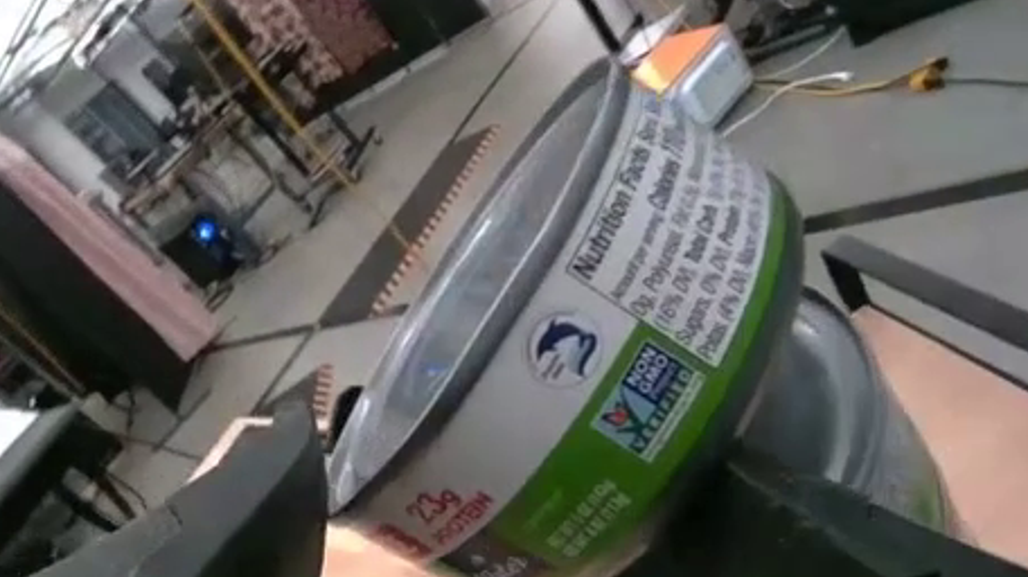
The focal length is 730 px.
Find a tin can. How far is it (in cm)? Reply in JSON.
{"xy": [560, 395], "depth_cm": 8.4}
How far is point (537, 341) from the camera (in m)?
0.083
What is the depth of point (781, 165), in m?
2.186
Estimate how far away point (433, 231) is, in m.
3.530
